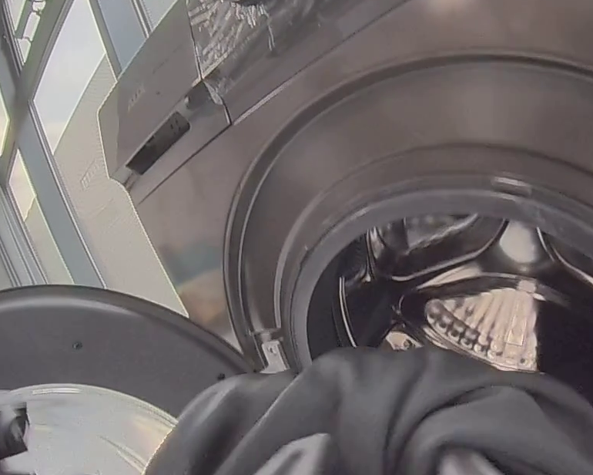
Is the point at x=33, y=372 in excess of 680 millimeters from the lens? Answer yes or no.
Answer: No
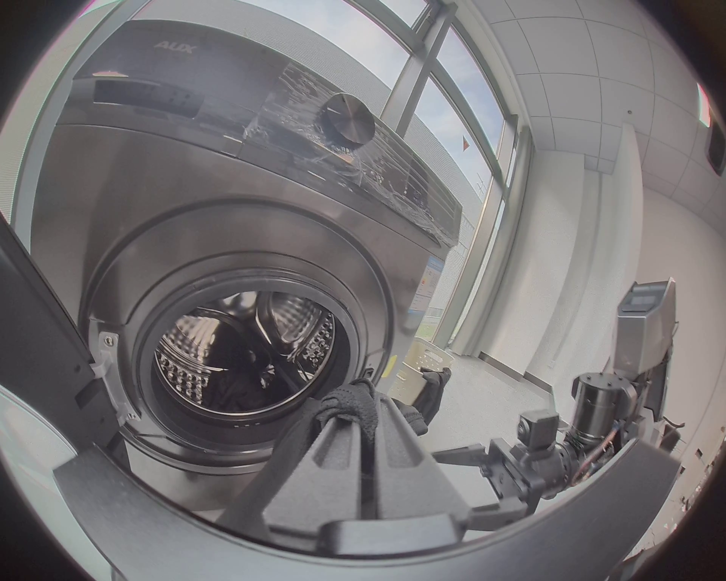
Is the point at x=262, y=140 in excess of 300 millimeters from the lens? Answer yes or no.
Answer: No
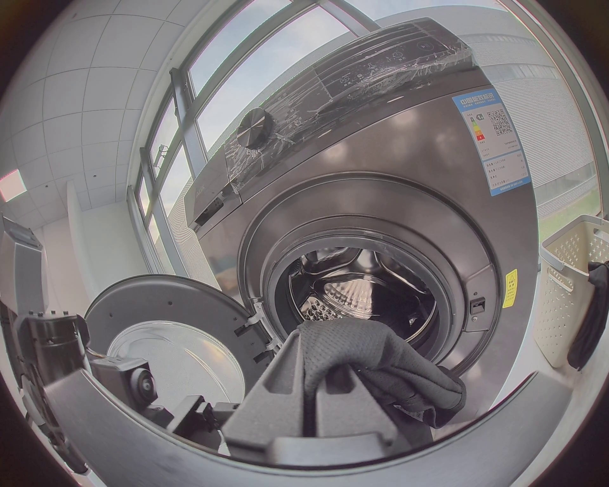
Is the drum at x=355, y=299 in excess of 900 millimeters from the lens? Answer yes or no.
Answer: No
